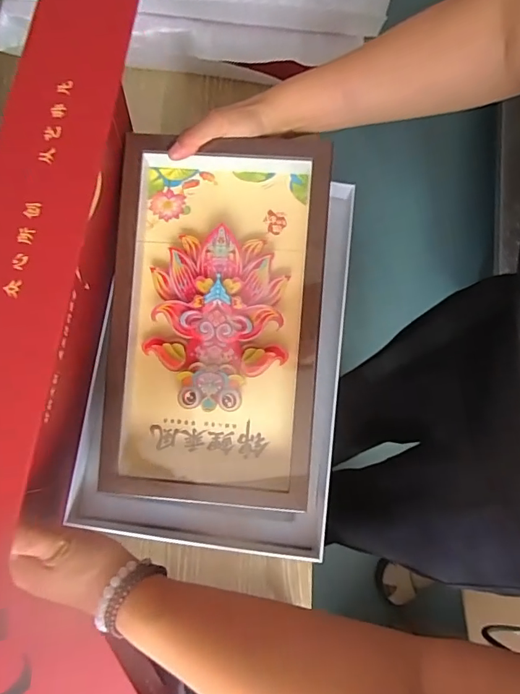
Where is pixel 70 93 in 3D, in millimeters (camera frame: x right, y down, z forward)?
(-97, -130, 232)

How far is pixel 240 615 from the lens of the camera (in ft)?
0.956

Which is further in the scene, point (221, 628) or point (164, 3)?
point (164, 3)

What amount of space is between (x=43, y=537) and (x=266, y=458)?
8.84 inches

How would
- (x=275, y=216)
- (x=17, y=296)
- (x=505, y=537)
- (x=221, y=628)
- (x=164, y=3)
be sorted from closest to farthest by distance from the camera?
1. (x=17, y=296)
2. (x=221, y=628)
3. (x=505, y=537)
4. (x=275, y=216)
5. (x=164, y=3)

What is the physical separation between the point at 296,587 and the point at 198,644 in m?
0.242

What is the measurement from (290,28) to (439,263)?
0.392m

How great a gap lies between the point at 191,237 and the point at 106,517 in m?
0.294

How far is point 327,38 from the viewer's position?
1.789 ft

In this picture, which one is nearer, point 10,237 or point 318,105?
point 10,237

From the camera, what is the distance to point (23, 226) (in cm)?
21.3

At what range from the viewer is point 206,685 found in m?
0.265

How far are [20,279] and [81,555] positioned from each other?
20.8cm

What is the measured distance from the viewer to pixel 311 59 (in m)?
0.553

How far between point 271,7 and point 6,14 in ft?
1.048

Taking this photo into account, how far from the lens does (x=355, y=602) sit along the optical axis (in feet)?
3.785

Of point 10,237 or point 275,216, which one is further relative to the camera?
point 275,216

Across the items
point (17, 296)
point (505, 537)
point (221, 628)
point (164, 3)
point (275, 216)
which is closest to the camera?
point (17, 296)

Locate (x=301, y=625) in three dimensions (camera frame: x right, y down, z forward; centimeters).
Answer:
(2.4, 16.7, 28.2)

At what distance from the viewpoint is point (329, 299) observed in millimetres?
522

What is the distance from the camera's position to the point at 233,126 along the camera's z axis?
0.438 metres

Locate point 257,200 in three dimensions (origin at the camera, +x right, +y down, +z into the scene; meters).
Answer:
(-0.004, -0.152, 0.483)

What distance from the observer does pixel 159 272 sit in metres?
0.470
